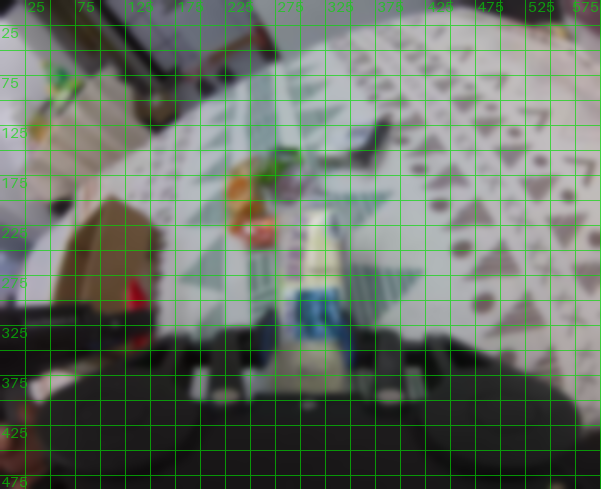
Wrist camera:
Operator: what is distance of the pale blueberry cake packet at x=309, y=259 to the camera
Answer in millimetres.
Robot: Roughly 142 millimetres from the viewpoint.
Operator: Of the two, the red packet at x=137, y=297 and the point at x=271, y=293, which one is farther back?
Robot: That would be the point at x=271, y=293.
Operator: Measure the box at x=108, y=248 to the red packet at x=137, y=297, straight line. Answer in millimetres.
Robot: Looks like 119 millimetres.
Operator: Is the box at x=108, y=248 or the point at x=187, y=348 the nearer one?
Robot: The point at x=187, y=348 sits closer.
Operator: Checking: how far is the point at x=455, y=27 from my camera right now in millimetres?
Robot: Its depth is about 313 millimetres.
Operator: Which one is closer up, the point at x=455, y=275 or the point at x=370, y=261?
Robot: The point at x=455, y=275 sits closer.
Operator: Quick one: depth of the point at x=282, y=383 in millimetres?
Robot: The camera is 122 millimetres from the point at x=282, y=383.
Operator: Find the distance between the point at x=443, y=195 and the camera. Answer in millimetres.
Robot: About 221 millimetres.
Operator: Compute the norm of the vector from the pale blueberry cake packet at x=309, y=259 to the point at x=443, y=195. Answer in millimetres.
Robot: It's about 151 millimetres.
